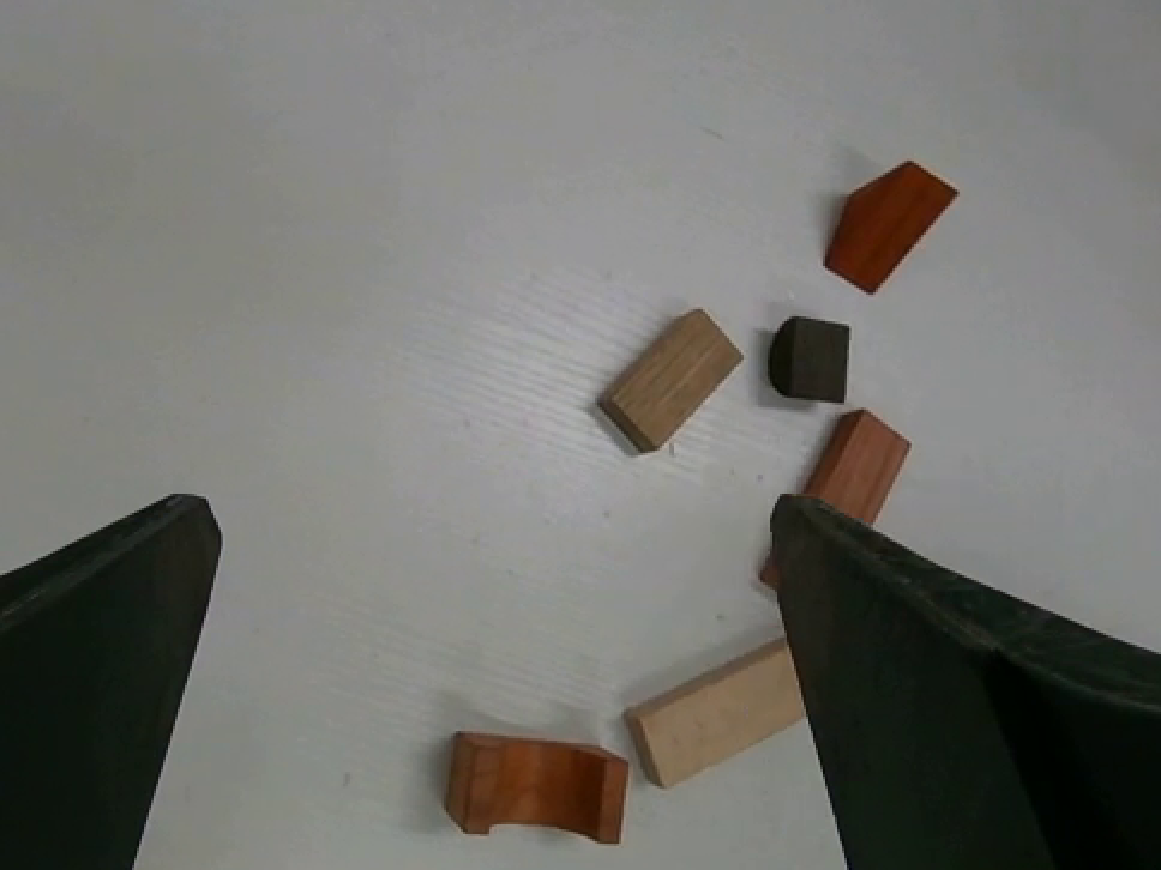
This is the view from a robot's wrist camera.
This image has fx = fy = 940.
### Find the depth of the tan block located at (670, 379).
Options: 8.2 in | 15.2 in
15.2 in

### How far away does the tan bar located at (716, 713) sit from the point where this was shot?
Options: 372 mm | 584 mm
372 mm

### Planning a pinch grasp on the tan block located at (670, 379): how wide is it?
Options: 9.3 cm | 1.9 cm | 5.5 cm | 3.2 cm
3.2 cm

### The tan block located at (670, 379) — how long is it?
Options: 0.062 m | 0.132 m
0.062 m

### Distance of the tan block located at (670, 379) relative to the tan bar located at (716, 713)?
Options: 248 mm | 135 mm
135 mm

